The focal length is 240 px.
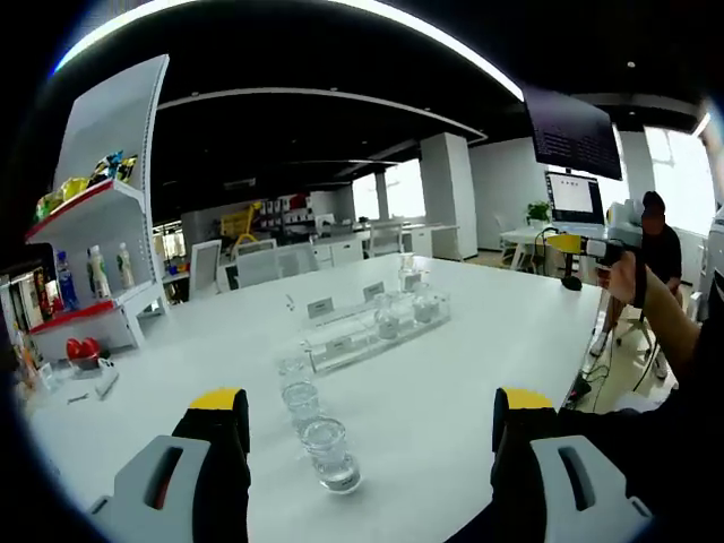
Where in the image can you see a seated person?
[657,240]

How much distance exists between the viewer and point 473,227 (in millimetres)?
4549

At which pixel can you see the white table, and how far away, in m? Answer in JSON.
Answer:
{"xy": [487, 339], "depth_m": 0.429}

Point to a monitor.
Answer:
[574,197]

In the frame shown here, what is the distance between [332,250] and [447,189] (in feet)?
9.299

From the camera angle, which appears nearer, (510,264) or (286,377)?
(286,377)

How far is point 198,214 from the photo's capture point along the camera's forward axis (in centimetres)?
494.9

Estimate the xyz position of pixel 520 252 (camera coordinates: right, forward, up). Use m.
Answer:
(1.522, 2.054, 0.232)

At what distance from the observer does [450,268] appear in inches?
40.26

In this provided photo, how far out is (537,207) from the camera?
2313 millimetres

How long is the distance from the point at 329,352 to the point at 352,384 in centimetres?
7.4

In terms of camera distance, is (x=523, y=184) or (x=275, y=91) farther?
(x=523, y=184)

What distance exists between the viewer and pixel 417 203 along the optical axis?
5709 millimetres

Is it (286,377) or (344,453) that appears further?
(286,377)

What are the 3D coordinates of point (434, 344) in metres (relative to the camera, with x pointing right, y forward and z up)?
(0.129, 0.448, -0.136)

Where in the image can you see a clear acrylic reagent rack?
(364, 336)

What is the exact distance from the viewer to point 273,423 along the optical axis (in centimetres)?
27.1

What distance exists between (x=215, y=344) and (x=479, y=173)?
19.227 ft

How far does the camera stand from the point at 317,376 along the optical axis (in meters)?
0.387

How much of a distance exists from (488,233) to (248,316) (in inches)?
217.82

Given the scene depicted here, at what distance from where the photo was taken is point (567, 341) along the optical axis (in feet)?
1.136
